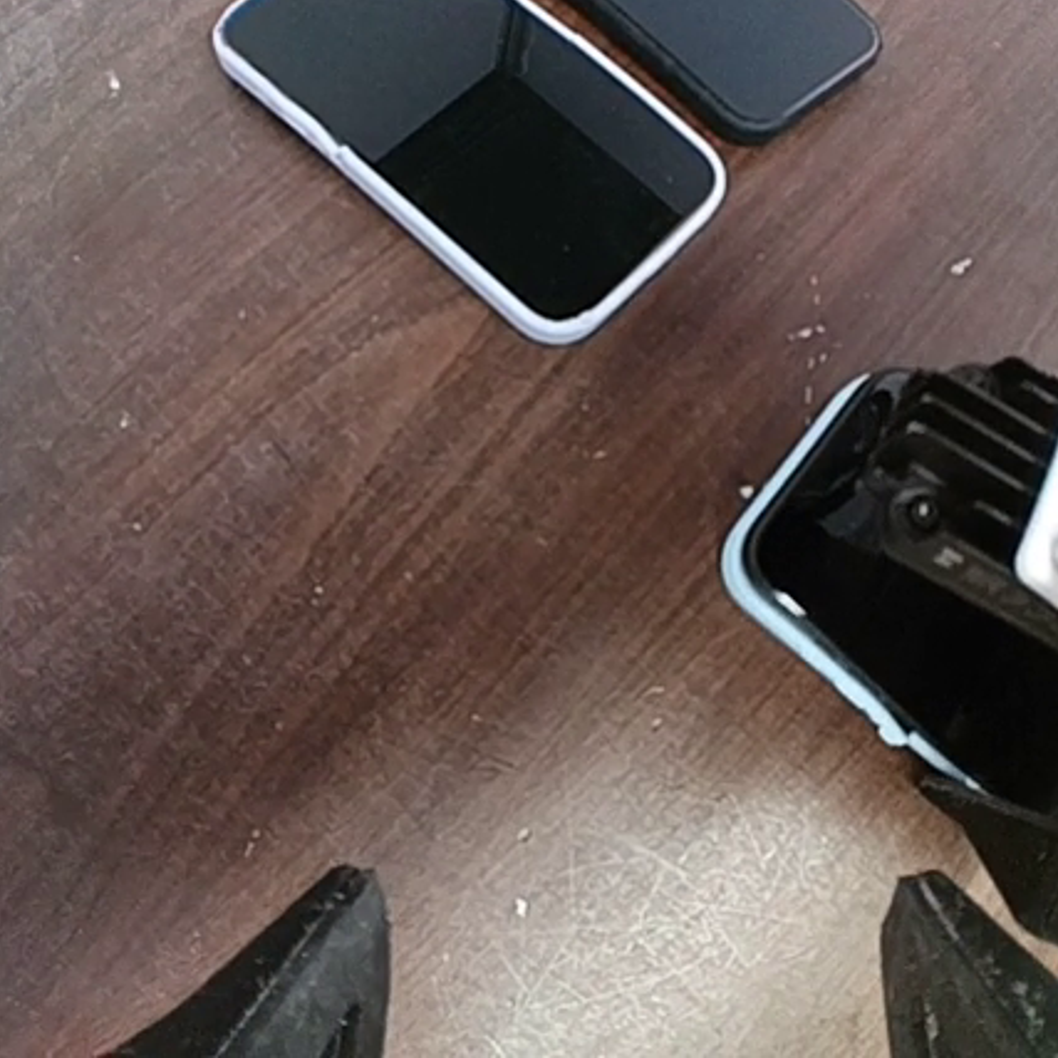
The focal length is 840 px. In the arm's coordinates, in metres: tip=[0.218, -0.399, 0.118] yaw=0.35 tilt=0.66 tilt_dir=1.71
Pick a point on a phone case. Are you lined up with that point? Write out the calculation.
Phone case: pixel (620, 28)
Going straight down, the gripper lands at: (567, 794)
Offset right in the image ≈ 0.008 m
Offset up in the image ≈ 0.214 m
Image right, in the arm's axes = (cos(yaw), sin(yaw)) = (cos(0.35), sin(0.35)) = (0.939, 0.343)
Image up, in the arm's axes = (-sin(yaw), cos(yaw)) = (-0.343, 0.939)
Move = offset right × image right + offset up × image up = 0.008 × (0.939, 0.343) + 0.214 × (-0.343, 0.939) = (-0.066, 0.204) m
New position = tip + move = (0.218, -0.399) + (-0.066, 0.204) = (0.152, -0.195) m
Distance to move = √((-0.066)² + 0.204²) = 0.214 m
Lined up (within 0.02 m)? 0.214 ≥ 0.02, so no
